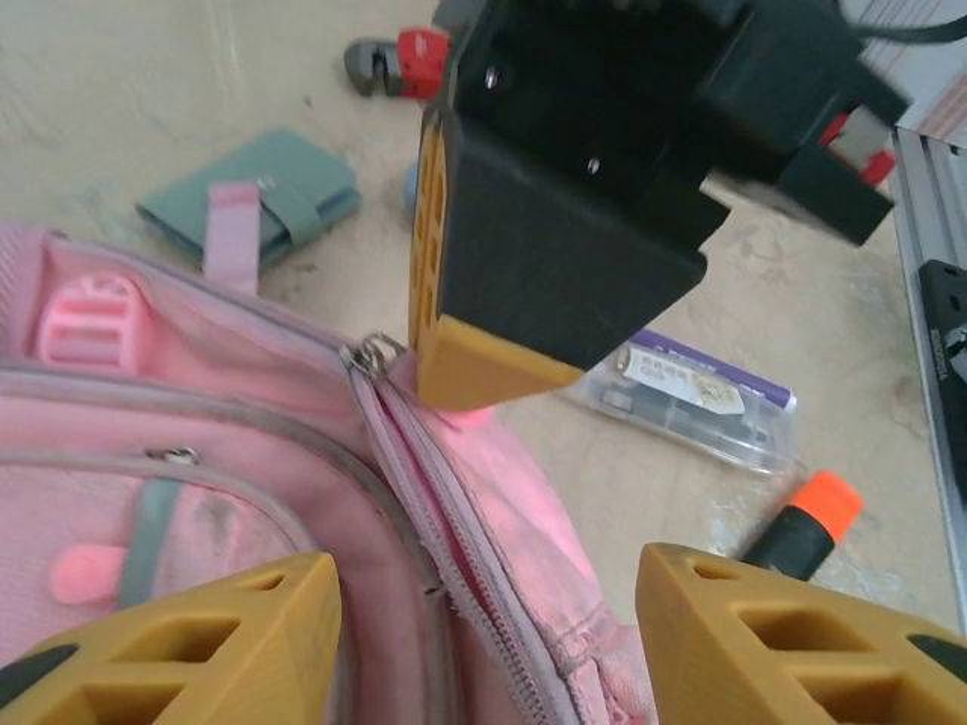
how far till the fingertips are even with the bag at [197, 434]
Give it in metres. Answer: 0.085 m more.
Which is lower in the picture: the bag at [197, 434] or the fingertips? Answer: The fingertips are lower in the picture.
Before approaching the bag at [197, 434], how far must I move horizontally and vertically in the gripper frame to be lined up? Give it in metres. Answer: The gripper should go 0.089 m to the left and 0.030 m down.
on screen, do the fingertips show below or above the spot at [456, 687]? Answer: The fingertips appear above the spot at [456, 687] in the picture.
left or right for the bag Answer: left
